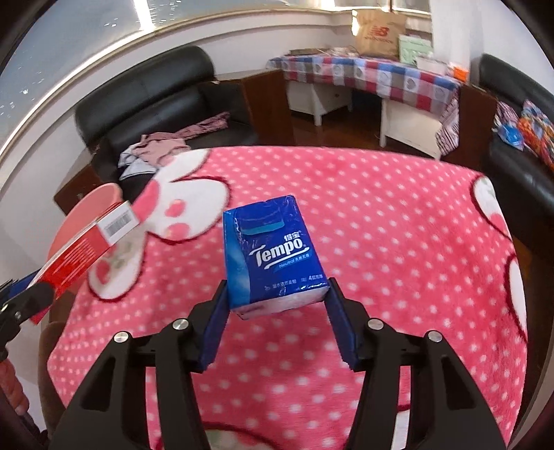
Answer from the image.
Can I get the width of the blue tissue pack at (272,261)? 2.0 in
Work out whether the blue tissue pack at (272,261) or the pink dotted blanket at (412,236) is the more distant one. the pink dotted blanket
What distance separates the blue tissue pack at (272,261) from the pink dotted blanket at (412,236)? 5.7 in
